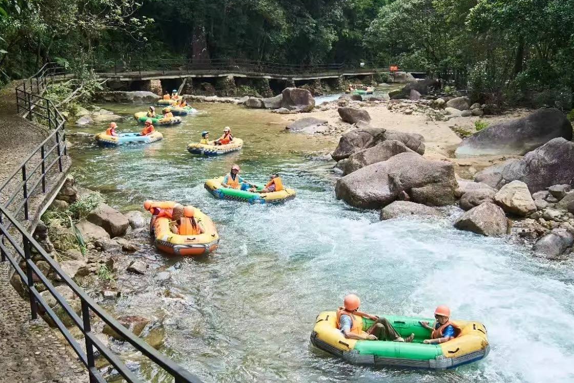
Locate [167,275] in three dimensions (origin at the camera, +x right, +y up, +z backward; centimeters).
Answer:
(-210, -148, -890)

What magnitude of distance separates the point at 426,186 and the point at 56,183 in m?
8.54

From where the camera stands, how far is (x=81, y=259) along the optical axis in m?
8.84

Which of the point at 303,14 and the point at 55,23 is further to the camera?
the point at 303,14

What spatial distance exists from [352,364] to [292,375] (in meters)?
0.82

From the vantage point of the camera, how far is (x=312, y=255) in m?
10.2

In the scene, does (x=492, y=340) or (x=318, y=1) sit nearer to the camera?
(x=492, y=340)

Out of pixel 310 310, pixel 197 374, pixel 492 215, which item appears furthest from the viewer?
pixel 492 215

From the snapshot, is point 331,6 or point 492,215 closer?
point 492,215

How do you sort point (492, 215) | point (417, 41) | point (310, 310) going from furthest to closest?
point (417, 41), point (492, 215), point (310, 310)

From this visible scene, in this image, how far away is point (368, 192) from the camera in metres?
13.1

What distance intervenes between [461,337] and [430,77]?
3679 centimetres

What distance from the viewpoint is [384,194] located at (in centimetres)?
1309

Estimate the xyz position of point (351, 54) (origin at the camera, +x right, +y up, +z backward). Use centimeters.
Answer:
(640, 1374, -5163)

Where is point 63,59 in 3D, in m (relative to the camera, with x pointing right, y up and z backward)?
(-12.84, 7.58, -29.05)

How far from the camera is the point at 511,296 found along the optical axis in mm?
8632

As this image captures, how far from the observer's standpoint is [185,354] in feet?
22.3

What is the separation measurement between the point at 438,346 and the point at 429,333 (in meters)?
0.47

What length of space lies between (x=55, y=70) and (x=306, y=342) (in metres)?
27.4

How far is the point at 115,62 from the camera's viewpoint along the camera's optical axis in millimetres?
35319

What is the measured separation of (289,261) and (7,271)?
5.24 meters

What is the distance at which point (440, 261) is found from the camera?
996cm

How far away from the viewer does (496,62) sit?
27475mm
